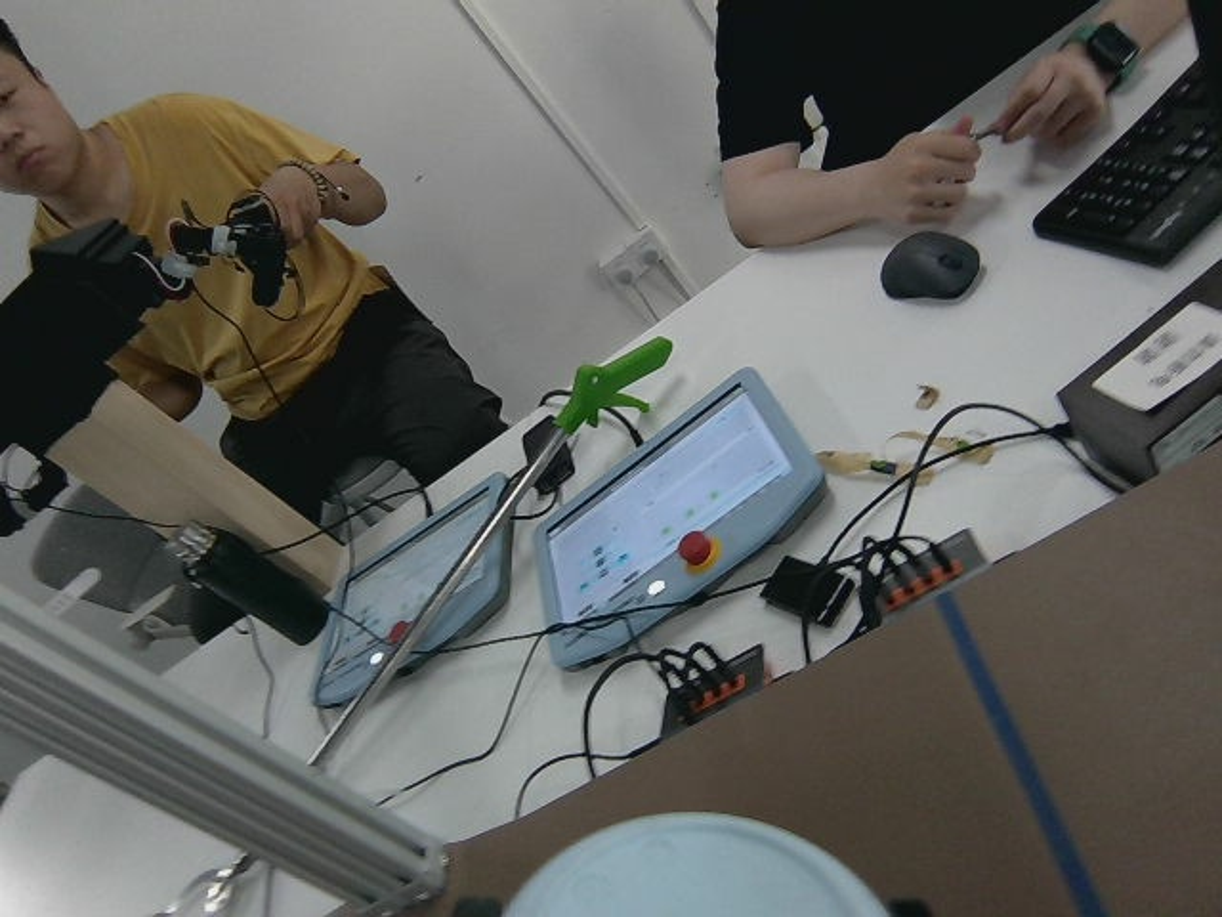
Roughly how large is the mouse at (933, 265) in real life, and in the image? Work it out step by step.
True size ≈ 8.9 cm
Edges: (883, 265), (978, 265)
Apparent size = 978 - 883 = 95 px
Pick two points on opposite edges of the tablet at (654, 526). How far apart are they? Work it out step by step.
True size ≈ 29.5 cm
Edges: (543, 604), (795, 430)
Apparent size = √((795 - 543)² + (604 - 430)²) = 306 px
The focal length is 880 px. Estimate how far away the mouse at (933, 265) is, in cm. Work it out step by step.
Depth = focal length × true size / apparent size = 880 × 8.9 / 95 = 82.4 cm
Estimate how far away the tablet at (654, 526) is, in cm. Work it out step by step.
Depth = focal length × true size / apparent size = 880 × 29.5 / 306 = 84.8 cm
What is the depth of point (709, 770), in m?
0.528
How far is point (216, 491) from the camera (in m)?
1.187
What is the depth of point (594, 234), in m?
2.360
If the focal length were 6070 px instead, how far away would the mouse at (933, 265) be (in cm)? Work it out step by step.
Depth = focal length × true size / apparent size = 6070 × 8.9 / 95 = 568.7 cm
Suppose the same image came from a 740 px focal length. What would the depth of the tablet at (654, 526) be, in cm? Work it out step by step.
Depth = focal length × true size / apparent size = 740 × 29.5 / 306 = 71.3 cm
